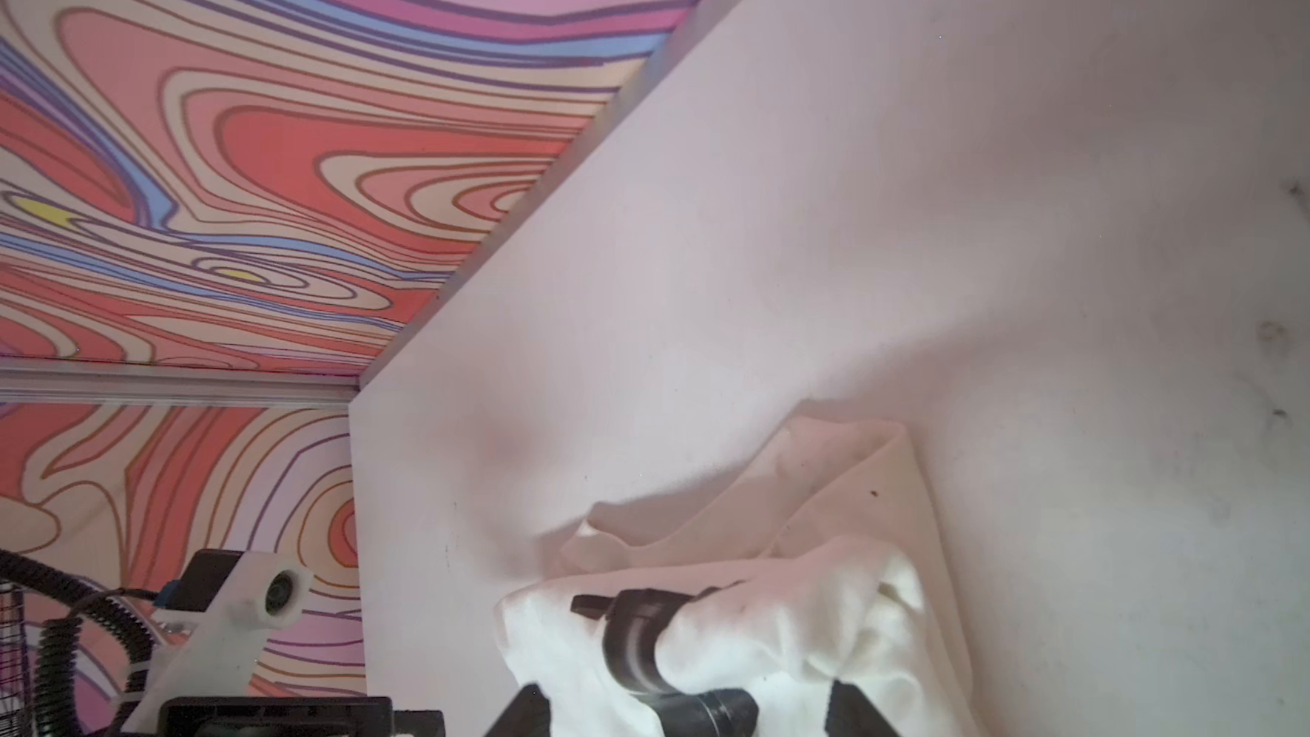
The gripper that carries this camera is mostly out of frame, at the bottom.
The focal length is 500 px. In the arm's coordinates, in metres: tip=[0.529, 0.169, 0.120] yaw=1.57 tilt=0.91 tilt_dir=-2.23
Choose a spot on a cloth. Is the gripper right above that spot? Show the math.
Cloth: pixel (768, 640)
Spot straight below the gripper: (815, 639)
Offset right in the picture ≈ -0.012 m
Offset up in the picture ≈ -0.003 m
Picture right, in the arm's axes = (cos(yaw), sin(yaw)) = (cos(1.57), sin(1.57)) = (0.001, 1.000)
Picture up, in the arm's axes = (-sin(yaw), cos(yaw)) = (-1.000, 0.001)
Move = offset right × picture right + offset up × picture up = -0.012 × (0.001, 1.000) + (-0.003) × (-1.000, 0.001) = (0.003, -0.012) m
New position = tip + move = (0.529, 0.169) + (0.003, -0.012) = (0.532, 0.157) m
Distance to move = √(0.003² + (-0.012)²) = 0.012 m
Lined up (within 0.02 m)? 0.012 < 0.02, so yes
